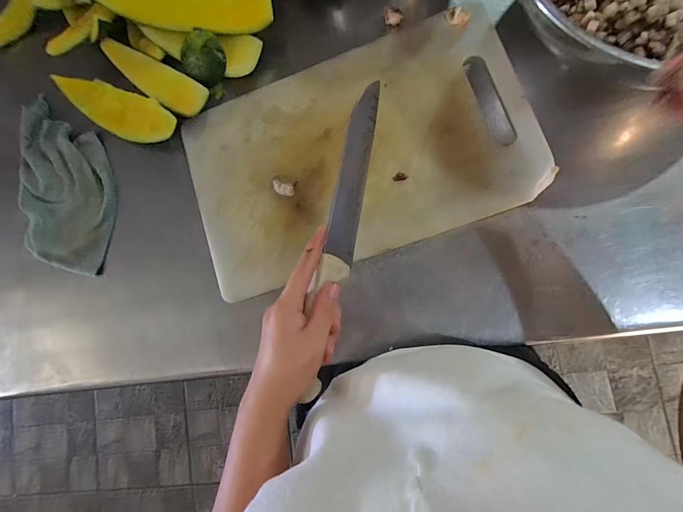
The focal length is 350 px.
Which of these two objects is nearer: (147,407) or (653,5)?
(653,5)

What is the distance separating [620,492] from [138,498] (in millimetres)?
1661

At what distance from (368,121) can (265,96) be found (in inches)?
7.09

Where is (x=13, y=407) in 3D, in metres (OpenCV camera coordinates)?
(-1.231, 0.569, 1.304)

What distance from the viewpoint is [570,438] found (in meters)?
0.158

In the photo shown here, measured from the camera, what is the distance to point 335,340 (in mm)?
324

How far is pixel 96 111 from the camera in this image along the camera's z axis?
0.452 meters

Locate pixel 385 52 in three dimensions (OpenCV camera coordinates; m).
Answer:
(0.053, -0.243, 0.414)

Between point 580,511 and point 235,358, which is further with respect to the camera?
point 235,358

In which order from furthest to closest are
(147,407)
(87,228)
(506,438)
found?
(147,407)
(87,228)
(506,438)

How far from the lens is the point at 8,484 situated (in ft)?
4.439

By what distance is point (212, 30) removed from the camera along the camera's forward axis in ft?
1.387

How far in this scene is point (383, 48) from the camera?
416 mm

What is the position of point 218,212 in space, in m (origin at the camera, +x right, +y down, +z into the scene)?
(-0.151, -0.053, 0.426)

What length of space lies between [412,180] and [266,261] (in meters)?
0.191

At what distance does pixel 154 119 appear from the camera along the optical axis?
0.441 m

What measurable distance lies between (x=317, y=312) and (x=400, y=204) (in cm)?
16.4

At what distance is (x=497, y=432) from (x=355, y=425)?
9.4cm

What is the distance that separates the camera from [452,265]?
37.7 centimetres

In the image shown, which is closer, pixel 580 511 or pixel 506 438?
pixel 580 511

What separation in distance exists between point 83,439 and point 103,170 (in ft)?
4.470

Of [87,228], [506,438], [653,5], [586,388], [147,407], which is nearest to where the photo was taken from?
[506,438]

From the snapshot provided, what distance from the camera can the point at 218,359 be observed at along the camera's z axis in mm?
428
